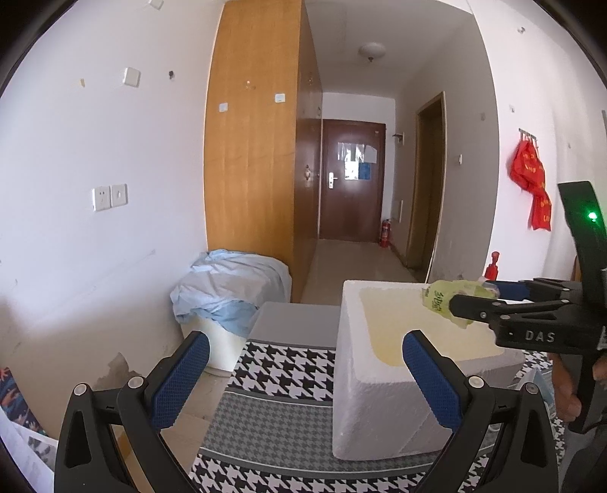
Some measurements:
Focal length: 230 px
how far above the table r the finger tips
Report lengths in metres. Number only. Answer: 0.213
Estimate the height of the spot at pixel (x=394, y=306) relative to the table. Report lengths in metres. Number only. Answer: 0.136
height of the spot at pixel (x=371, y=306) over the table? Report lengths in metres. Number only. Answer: 0.136
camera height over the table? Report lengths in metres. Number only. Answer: 0.293
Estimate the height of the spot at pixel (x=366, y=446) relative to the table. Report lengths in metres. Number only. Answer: 0.053
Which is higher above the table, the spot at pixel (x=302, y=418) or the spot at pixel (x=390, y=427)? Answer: spot at pixel (x=390, y=427)
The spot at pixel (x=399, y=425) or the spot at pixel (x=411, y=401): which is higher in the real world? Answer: spot at pixel (x=411, y=401)
